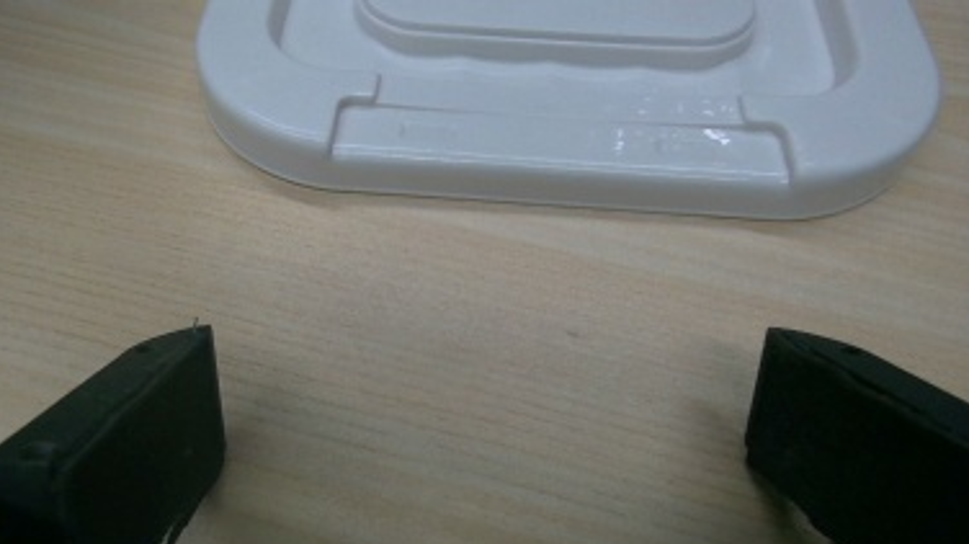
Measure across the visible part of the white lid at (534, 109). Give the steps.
Actual size ~ 15.6 cm
Endpoints: (210, 109), (936, 109)
Size in pixels = 936 - 210 = 726 px
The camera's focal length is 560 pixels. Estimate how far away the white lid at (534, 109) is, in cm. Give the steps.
Distance from the camera = focal length * actual size / size in pixels = 560 * 15.6 / 726 = 12.0 cm
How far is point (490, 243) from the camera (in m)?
0.118
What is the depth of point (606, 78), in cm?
13.0
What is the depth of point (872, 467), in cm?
6.7
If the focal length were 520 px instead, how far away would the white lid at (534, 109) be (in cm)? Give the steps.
Distance from the camera = focal length * actual size / size in pixels = 520 * 15.6 / 726 = 11.2 cm
